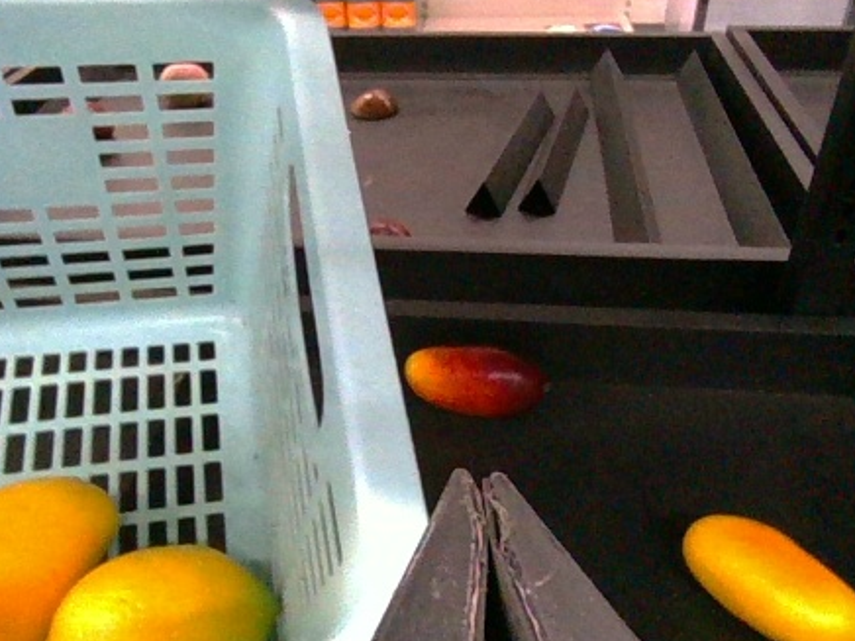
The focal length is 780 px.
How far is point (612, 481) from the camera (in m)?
0.645
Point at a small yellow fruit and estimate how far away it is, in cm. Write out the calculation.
Pixel: (159, 614)
Edge pixels: (49, 634), (271, 595)
Size in the image = √((271 - 49)² + (634 - 595)²) = 225 px
Real size ≈ 8.4 cm
Distance = focal length · real size / size in the image = 780 · 8.4 / 225 = 29.1 cm
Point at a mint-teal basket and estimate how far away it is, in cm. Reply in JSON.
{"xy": [42, 255], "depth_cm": 41.1}
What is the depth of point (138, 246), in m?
0.406
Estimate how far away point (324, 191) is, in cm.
26.3
